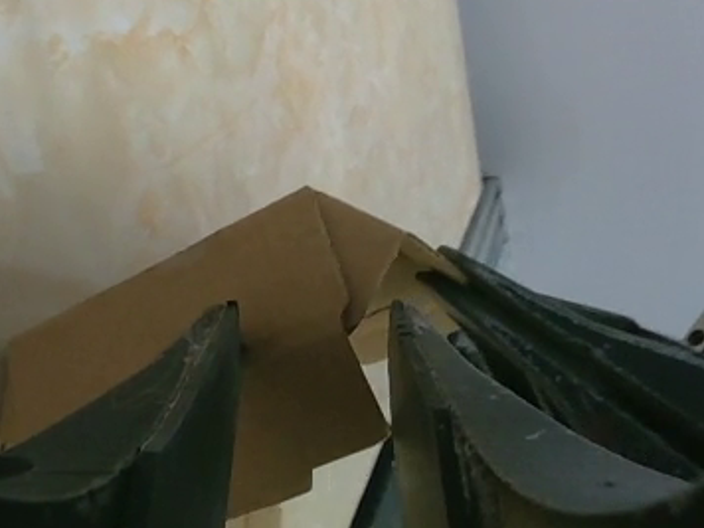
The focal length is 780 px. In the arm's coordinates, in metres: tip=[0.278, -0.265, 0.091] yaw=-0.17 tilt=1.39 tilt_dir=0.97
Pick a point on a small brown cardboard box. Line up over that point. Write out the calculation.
Small brown cardboard box: at (311, 267)
Spot straight below the gripper: (303, 324)
Offset right in the image ≈ 0.000 m
Offset up in the image ≈ 0.011 m
Image right, in the arm's axes = (cos(yaw), sin(yaw)) = (cos(-0.17), sin(-0.17)) = (0.986, -0.169)
Image up, in the arm's axes = (-sin(yaw), cos(yaw)) = (0.169, 0.986)
Move = offset right · image right + offset up · image up = 0.000 · (0.986, -0.169) + 0.011 · (0.169, 0.986) = (0.002, 0.011) m
Target = tip + move = (0.278, -0.265) + (0.002, 0.011) = (0.280, -0.254) m
Length of the move = √(0.002² + 0.011²) = 0.011 m
Already lined up (within 0.02 m)? 0.011 < 0.02, so yes
